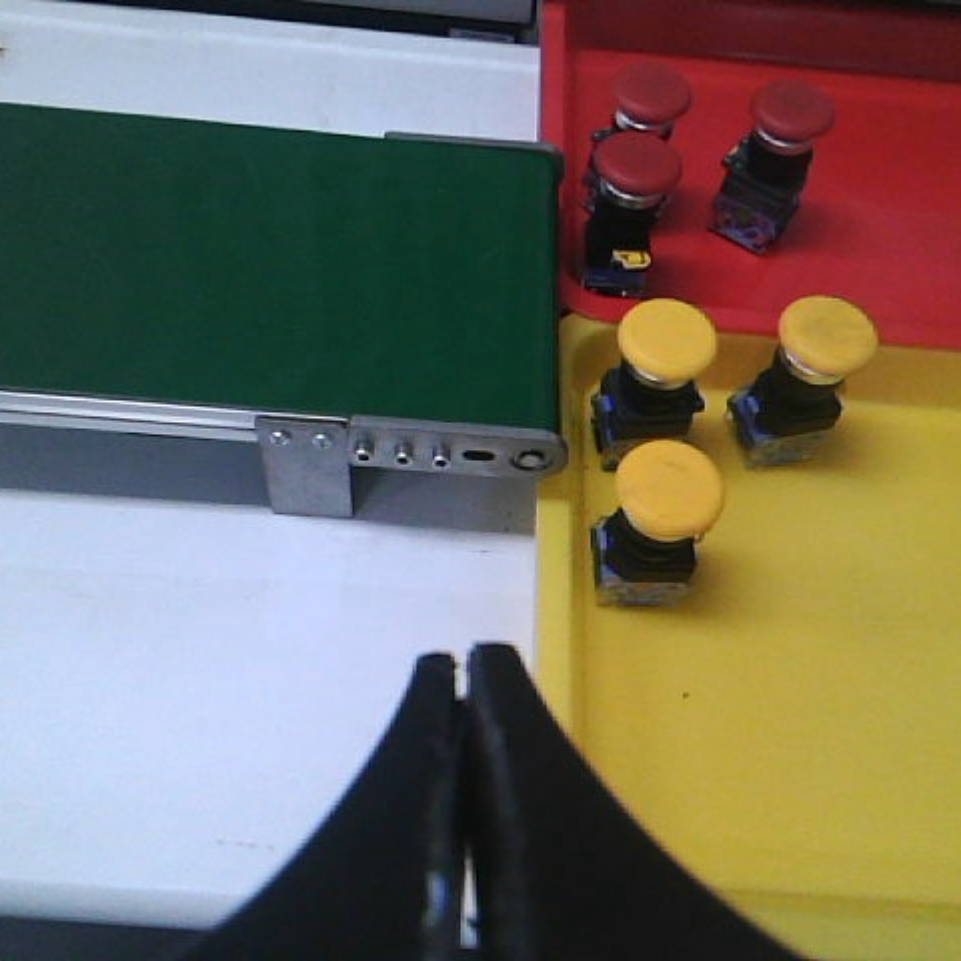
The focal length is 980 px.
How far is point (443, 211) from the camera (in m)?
0.412
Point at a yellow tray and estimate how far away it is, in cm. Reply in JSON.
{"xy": [855, 731], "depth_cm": 37.0}
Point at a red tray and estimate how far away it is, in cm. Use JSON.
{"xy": [953, 215], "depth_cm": 52.7}
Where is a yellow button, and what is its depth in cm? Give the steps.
Position in the image: (669, 481)
Edge pixels: (619, 501), (720, 478)
Span in pixels = √((720 − 619)² + (501 − 478)²) = 104 px
Real span ≈ 3.6 cm
Distance from the camera = focal length × real span / span in pixels = 980 × 3.6 / 104 = 33.9 cm
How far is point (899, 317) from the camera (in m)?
0.484
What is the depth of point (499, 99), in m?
0.563
